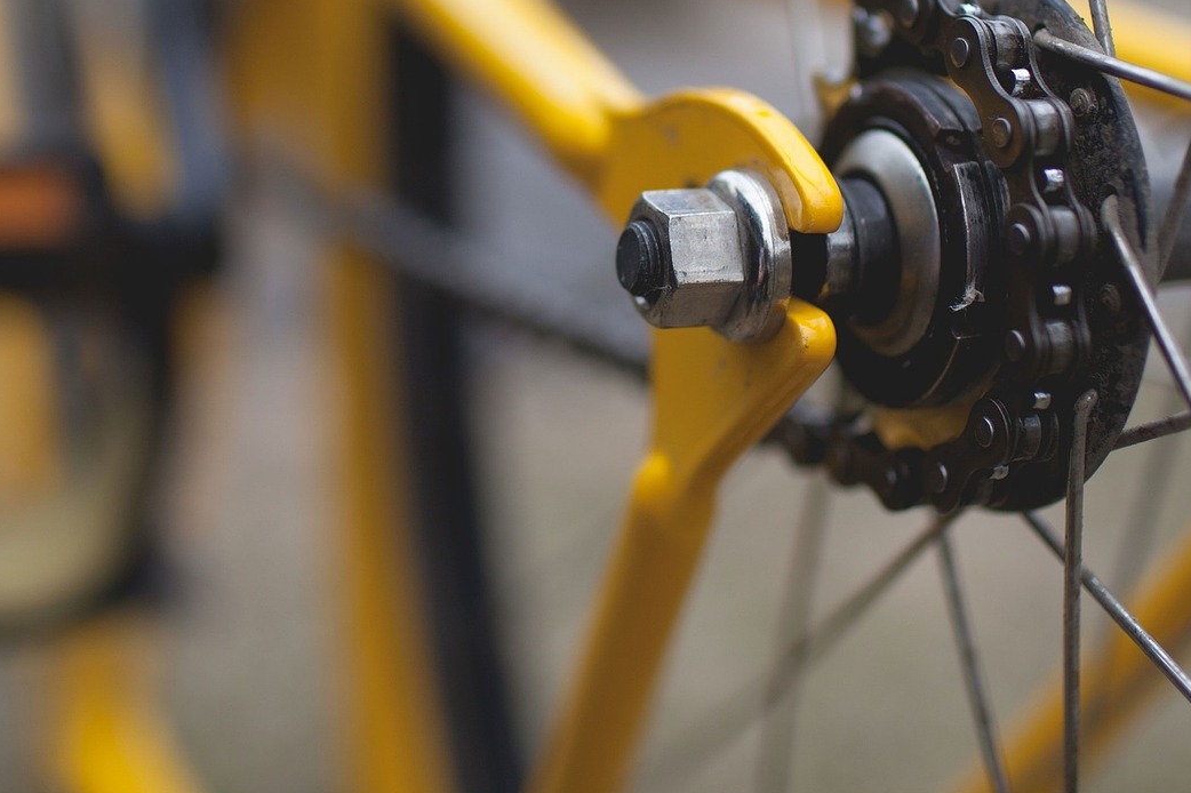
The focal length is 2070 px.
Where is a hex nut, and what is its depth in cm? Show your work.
Position in the image: (694, 256)
Edge pixels: (689, 190), (698, 323)
Span in pixels = sqrt((698 - 689)**2 + (323 - 190)**2) = 133 px
Actual span ~ 1.5 cm
Depth = focal length * actual span / span in pixels = 2070 * 1.5 / 133 = 23.3 cm
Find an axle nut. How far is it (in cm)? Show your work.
Position in the image: (709, 256)
Edge pixels: (615, 251), (788, 263)
Span in pixels = sqrt((788 - 615)**2 + (263 - 251)**2) = 173 px
Actual span ~ 2.0 cm
Depth = focal length * actual span / span in pixels = 2070 * 2.0 / 173 = 23.9 cm
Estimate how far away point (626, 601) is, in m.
0.277
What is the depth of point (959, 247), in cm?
23.3
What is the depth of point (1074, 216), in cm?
22.6
